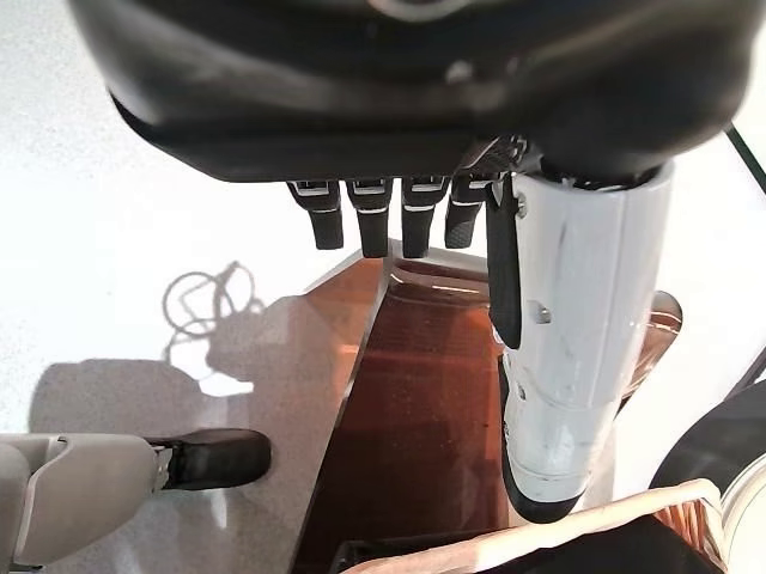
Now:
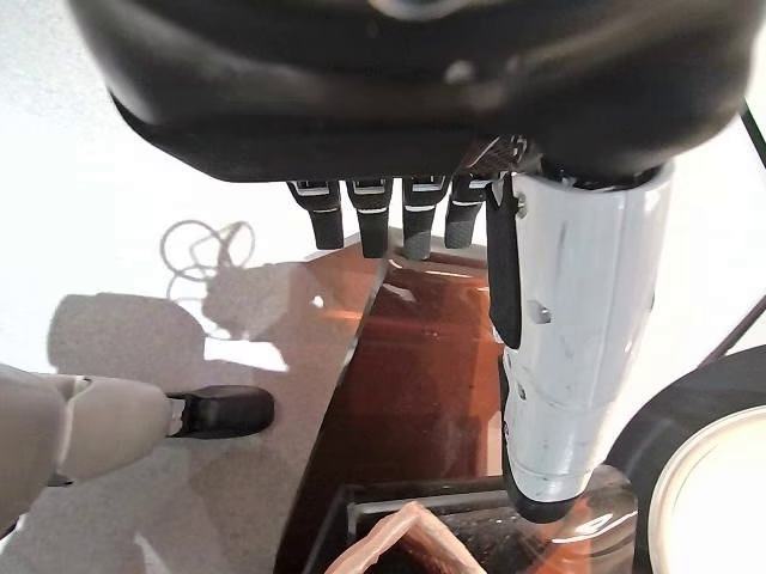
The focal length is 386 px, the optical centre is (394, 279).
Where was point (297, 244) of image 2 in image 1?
[296, 277]
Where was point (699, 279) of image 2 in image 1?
[716, 305]
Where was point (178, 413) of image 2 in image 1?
[165, 464]
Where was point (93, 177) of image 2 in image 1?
[90, 213]
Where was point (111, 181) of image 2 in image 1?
[108, 216]
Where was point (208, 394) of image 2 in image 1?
[198, 439]
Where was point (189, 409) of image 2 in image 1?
[177, 457]
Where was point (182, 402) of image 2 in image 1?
[169, 451]
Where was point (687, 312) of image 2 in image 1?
[707, 341]
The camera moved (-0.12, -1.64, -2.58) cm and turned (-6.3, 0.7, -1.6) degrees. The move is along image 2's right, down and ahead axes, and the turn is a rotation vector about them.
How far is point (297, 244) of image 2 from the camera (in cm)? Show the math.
In image 1: (296, 277)
Lens distortion: small
Without the rotation = (296, 277) rotated by (6.3, -0.7, 1.6) degrees = (291, 231)
Parallax in y = 231 - 244 = -13 px
Pixels from centre = 231 - 279 = -48 px
Depth = (focal length × move down - pixels from centre × move ahead) / parallax = (386 × (-1.64) - (-48) × (-2.58)) / (-13) = (-633.04 - 123.84) / (-13) = -756.88 / (-13) = 58.2 cm
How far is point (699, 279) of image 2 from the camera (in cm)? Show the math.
In image 1: (716, 305)
Lens distortion: small
Without the rotation = (716, 305) rotated by (6.3, -0.7, 1.6) degrees = (707, 271)
Parallax in x = 707 - 699 = 8 px, too small to triangulate
Depth by eye ≈ 92.3 cm
